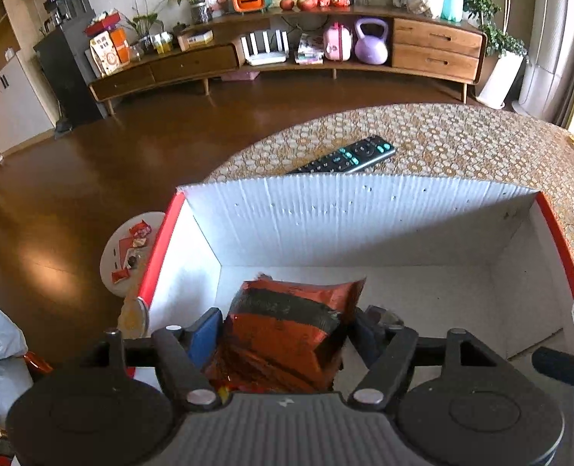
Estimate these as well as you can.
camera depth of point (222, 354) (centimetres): 12.3
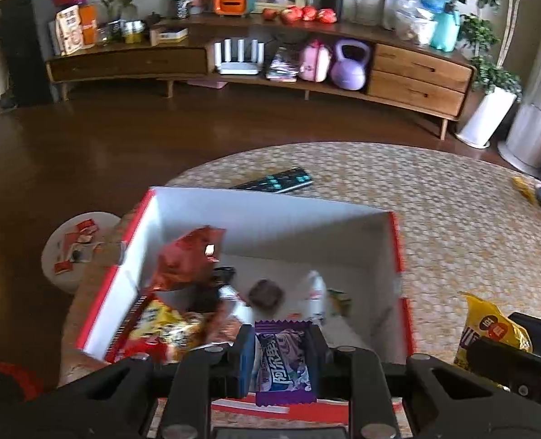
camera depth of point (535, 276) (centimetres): 43.7
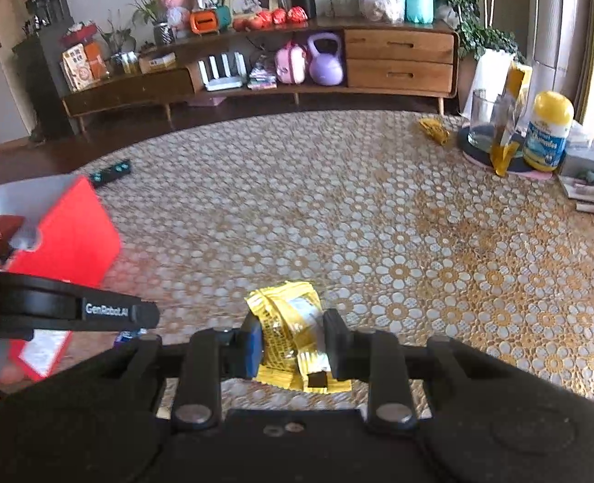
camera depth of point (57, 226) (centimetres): 28.4
